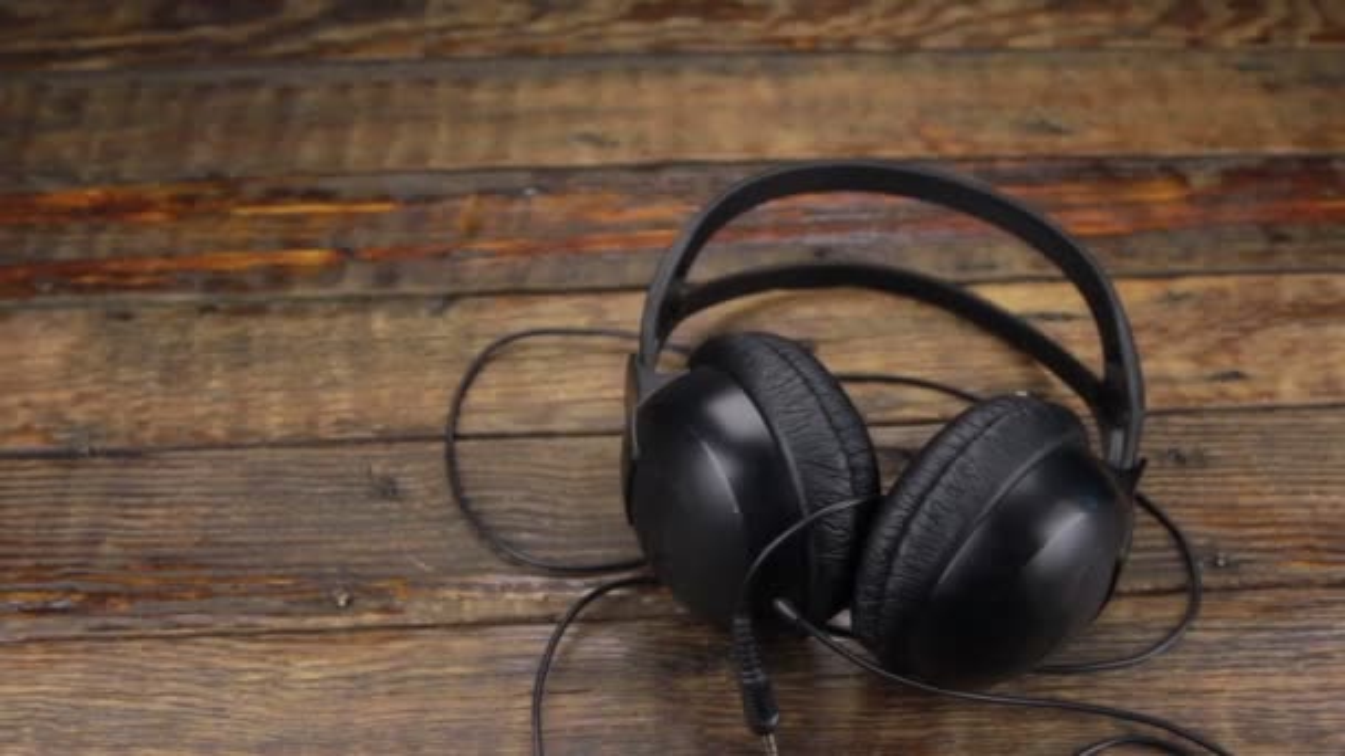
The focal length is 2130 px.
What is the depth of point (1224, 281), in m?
0.863
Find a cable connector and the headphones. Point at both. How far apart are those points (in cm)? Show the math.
Cable connector: at (755, 684), depth ≈ 66.5 cm
Headphones: at (808, 454), depth ≈ 66.2 cm
Gap across the image ≈ 7.4 cm
Depth gap = 66.5 - 66.2 = 0.3 cm
Total distance = sqrt(gap across the image^2 + depth gap^2) = sqrt(7.4^2 + 0.3^2) = 7.4 cm
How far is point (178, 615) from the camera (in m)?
0.744
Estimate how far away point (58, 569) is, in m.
0.757
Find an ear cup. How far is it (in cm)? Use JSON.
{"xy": [808, 447], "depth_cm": 66.2}
